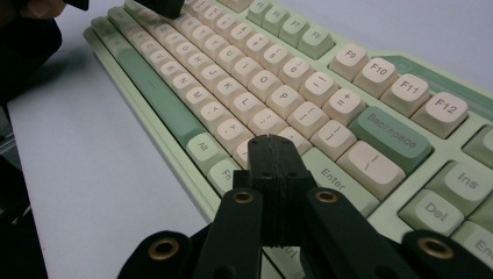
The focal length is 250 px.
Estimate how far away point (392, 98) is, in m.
0.134
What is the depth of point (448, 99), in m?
0.122
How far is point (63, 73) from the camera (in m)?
0.254
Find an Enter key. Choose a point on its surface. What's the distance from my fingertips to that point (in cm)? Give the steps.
Where the fingertips would meet: pixel (265, 158), depth ≈ 11.2 cm
Enter key: pixel (334, 178), depth ≈ 12.1 cm
Forward = object depth − fingertip depth = 12.1 − 11.2 = 0.9 cm
Right of the fingertips ≈ 3.4 cm
Down from the fingertips ≈ 1.0 cm
Distance = √(forward² + right² + down²) = √(0.9² + 3.4² + 1.0²) = 3.7 cm
